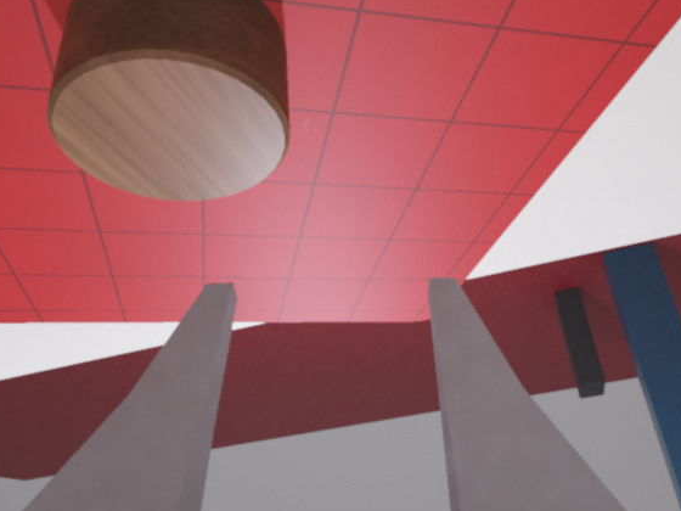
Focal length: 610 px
The distance from the camera to the cylinder at pixel x=170, y=83 is 0.13 m.
The distance separating the cylinder at pixel x=170, y=83 and the point at x=280, y=155 is roughly 0.03 m.
The point at x=425, y=186 lies at roughly 0.22 m from the camera.
distance from the point at x=425, y=186 to the point at x=600, y=253 is roughly 2.39 m
Relative to the camera, the point at x=367, y=169 sits at a depth of 0.21 m.
The direct distance between the point at x=446, y=245 and the point at x=478, y=55 works out to 0.11 m.
